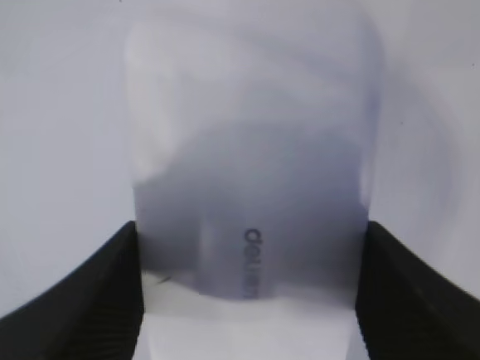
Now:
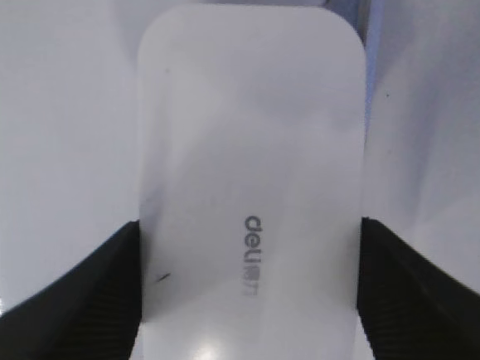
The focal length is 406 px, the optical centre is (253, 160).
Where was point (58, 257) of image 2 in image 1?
[48, 152]
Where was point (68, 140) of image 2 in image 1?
[60, 81]
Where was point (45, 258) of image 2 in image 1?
[40, 153]
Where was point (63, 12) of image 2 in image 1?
[63, 21]
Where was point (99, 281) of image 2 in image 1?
on the gripper
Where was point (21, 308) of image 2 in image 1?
on the gripper
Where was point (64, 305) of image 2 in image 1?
on the gripper
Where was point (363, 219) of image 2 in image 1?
on the gripper
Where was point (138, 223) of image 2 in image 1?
on the gripper
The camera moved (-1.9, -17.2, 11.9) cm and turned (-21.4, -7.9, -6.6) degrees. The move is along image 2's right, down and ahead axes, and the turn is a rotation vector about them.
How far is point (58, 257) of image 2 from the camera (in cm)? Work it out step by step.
Match in image 1: (48, 152)
Lens distortion: small
Corrected for the turn = (48, 152) rotated by (21.4, 7.9, 6.6) degrees = (111, -25)
Parallax in y = -25 − 257 = -282 px
Pixels from centre = -25 − 160 = -185 px
Depth = (focal length × move down − pixels from centre × move ahead) / parallax = (406 × (-17.2) − (-185) × 11.9) / (-282) = (-6983.2 − (-2201.5)) / (-282) = -4781.7 / (-282) = 17.0 cm
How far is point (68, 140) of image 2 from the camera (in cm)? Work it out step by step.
Match in image 1: (60, 81)
Lens distortion: small
Corrected for the turn = (60, 81) rotated by (21.4, 7.9, 6.6) degrees = (120, -110)
Parallax in y = -110 − 140 = -250 px
Pixels from centre = -110 − 160 = -270 px
Depth = (focal length × move down − pixels from centre × move ahead) / parallax = (406 × (-17.2) − (-270) × 11.9) / (-250) = (-6983.2 − (-3213)) / (-250) = -3770.2 / (-250) = 15.1 cm
